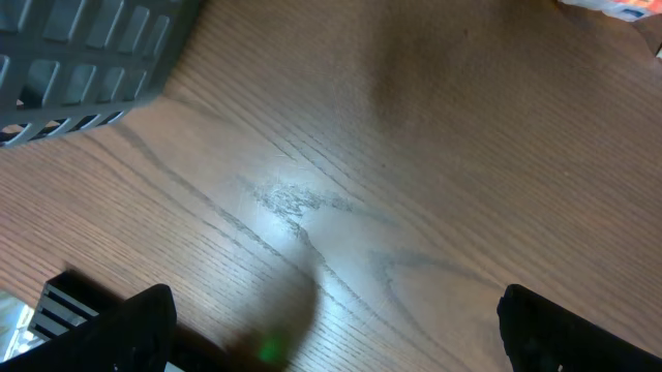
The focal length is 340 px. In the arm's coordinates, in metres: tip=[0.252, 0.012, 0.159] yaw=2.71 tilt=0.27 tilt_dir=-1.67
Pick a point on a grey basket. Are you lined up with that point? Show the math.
Grey basket: at (90, 50)
Spot straight below the gripper: (352, 187)
Gap right in the image ≈ -0.122 m
Gap up in the image ≈ 0.084 m
Image right, in the arm's axes = (cos(yaw), sin(yaw)) = (cos(2.71), sin(2.71)) = (-0.908, 0.418)
Image up, in the arm's axes = (-sin(yaw), cos(yaw)) = (-0.418, -0.908)
Move = gap right × image right + gap up × image up = -0.122 × (-0.908, 0.418) + 0.084 × (-0.418, -0.908) = (0.076, -0.127) m
Target = tip + move = (0.252, 0.012) + (0.076, -0.127) = (0.328, -0.115) m
Length of the move = √(0.076² + (-0.127)²) = 0.148 m
Lined up (within 0.02 m)? 0.148 ≥ 0.02, so no
